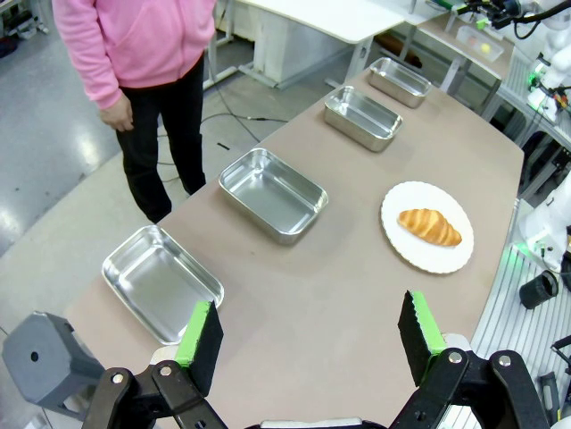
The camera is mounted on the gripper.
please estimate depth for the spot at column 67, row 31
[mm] about 501 mm
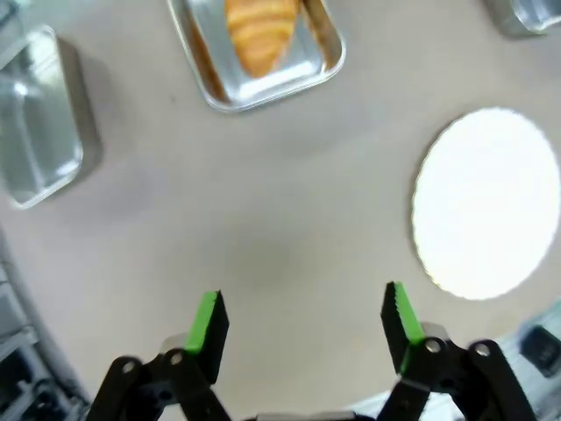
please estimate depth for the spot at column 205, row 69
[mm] about 279 mm
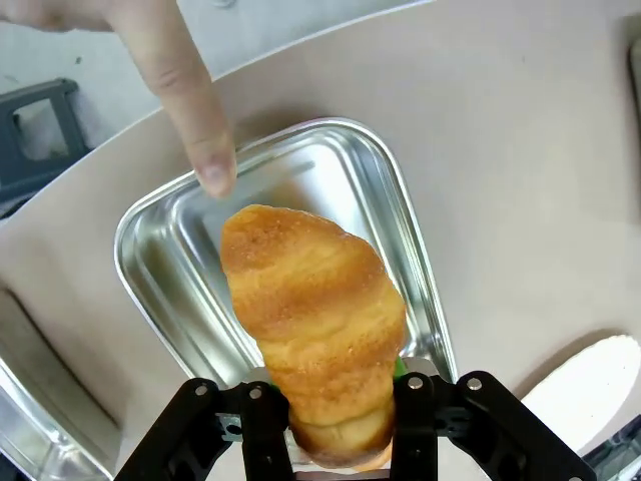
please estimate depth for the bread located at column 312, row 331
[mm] about 96 mm
